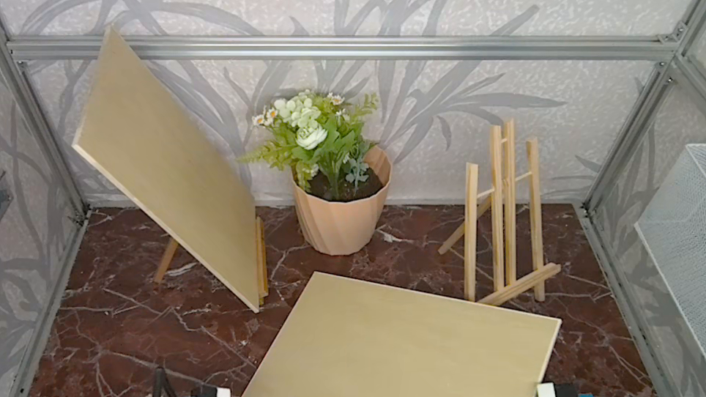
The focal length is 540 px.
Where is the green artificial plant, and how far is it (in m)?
(325, 138), 0.933 m
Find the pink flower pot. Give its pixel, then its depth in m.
(329, 227), 1.040 m
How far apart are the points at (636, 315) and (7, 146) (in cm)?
127.3
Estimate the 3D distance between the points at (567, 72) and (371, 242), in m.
0.500
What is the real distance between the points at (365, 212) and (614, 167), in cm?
57.3
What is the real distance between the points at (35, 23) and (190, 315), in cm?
58.6
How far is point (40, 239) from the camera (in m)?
1.125
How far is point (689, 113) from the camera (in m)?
0.971
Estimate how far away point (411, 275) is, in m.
1.111
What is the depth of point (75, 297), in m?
1.078
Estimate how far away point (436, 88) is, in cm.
105.4
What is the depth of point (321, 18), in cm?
94.3
